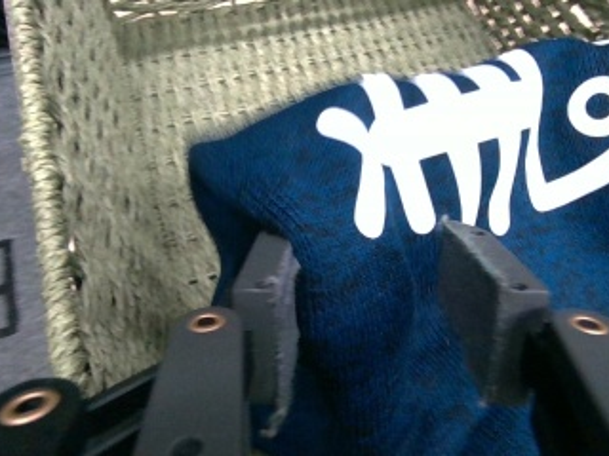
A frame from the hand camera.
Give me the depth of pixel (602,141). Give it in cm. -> 12.7 cm
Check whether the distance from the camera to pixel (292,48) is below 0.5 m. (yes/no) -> yes
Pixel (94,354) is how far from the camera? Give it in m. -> 0.104 m
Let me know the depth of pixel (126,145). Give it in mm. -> 209 mm
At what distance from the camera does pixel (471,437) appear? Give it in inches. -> 3.7 in
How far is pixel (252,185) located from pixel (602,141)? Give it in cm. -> 11.6 cm
